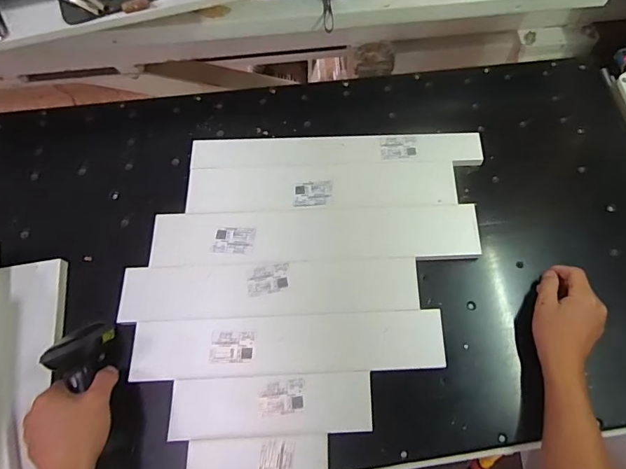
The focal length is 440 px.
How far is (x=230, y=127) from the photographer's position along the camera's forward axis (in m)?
0.750

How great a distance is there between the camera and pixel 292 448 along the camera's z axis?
1.750ft

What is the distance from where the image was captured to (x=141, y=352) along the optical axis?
1.961 ft

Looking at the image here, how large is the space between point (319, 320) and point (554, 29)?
3.266 feet

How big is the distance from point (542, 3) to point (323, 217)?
0.482m

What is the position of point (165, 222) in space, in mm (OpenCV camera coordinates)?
(-212, -17, 672)

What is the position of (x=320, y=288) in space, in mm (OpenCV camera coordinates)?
(12, 74, 602)

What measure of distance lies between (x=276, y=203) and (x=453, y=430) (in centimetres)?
39.6

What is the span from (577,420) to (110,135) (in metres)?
0.782

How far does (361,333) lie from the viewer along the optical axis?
0.576 m

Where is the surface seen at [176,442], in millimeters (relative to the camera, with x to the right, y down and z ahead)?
(-160, 249, 550)

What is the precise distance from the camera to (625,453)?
0.692 m

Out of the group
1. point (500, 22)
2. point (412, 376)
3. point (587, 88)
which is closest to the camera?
point (412, 376)

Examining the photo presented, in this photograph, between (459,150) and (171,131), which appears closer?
(459,150)

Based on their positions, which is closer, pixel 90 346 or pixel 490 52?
pixel 90 346

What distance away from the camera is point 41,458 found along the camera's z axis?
495 millimetres

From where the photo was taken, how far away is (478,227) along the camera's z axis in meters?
0.619

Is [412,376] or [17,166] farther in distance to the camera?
[17,166]

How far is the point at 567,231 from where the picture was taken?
626 mm

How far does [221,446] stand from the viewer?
0.544 meters

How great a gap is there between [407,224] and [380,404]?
0.814ft

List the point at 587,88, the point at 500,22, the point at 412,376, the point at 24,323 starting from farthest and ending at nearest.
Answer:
1. the point at 500,22
2. the point at 587,88
3. the point at 24,323
4. the point at 412,376

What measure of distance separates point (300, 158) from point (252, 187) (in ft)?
0.283
